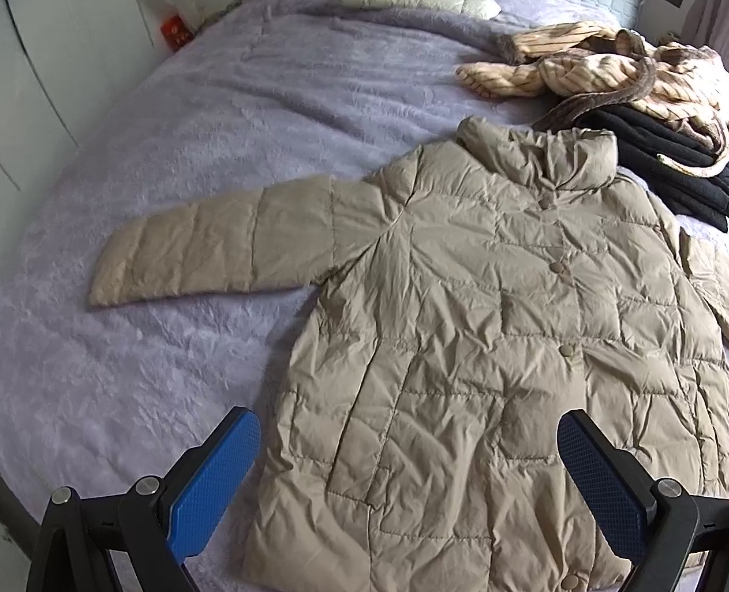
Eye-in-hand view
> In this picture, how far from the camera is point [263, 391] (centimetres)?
30.4 centimetres or so.
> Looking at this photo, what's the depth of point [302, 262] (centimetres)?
Depth: 34.3 centimetres.
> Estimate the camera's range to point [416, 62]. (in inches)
24.8 inches or so.
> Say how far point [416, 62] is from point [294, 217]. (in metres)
Somewhere around 0.517 metres.
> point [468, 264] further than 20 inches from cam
No.
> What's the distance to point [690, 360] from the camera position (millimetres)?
Somewhere near 265 millimetres.
